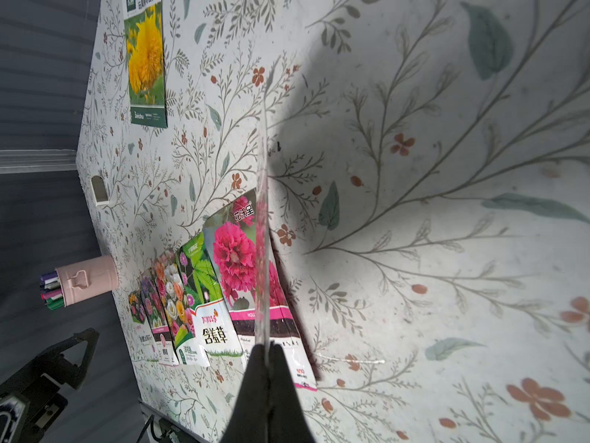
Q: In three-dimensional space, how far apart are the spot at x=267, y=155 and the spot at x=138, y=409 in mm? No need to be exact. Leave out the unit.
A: 861
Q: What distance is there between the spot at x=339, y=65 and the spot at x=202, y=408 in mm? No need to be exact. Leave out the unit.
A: 485
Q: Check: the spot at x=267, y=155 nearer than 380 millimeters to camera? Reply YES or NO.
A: YES
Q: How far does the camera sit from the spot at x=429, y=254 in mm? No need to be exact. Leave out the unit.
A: 150
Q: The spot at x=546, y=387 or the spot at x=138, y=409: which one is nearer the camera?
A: spot at x=546, y=387
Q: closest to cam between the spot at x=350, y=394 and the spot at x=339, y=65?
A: spot at x=339, y=65
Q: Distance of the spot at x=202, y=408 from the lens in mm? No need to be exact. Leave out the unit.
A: 400
